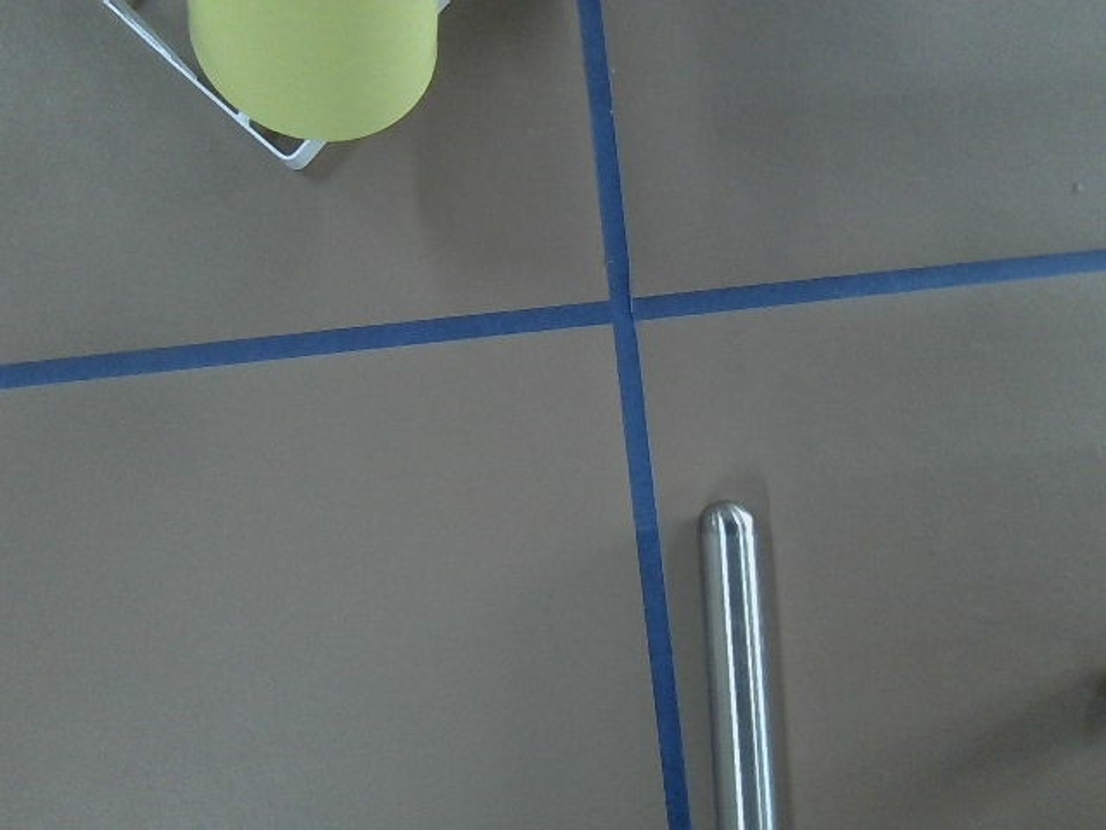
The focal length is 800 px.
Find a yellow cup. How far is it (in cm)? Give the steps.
Location: (332, 70)
Edges: (204, 70), (432, 70)
Size in the image = 432 - 204 = 228 px
True size: about 6.7 cm
Depth = focal length * true size / size in the image = 800 * 6.7 / 228 = 23.5 cm
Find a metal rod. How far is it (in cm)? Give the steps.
Location: (743, 773)
Edges: (709, 668), (766, 665)
Size in the image = sqrt((766 - 709)^2 + (668 - 665)^2) = 57 px
True size: about 2.4 cm
Depth = focal length * true size / size in the image = 800 * 2.4 / 57 = 33.7 cm
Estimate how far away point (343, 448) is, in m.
0.330
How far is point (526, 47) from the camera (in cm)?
33.3
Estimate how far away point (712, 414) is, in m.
0.340
